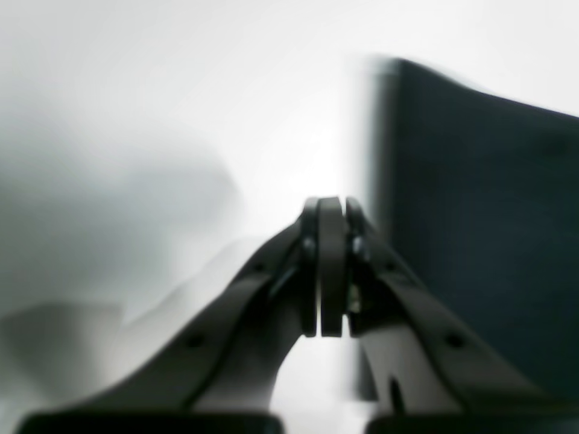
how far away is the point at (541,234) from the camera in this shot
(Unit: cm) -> 18.9 centimeters
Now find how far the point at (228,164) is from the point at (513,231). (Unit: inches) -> 6.8 inches
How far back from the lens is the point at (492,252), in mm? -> 185 millimeters
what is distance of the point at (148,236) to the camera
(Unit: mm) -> 170 millimeters
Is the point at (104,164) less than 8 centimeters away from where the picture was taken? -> no
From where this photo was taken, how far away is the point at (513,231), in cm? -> 18.7 centimeters
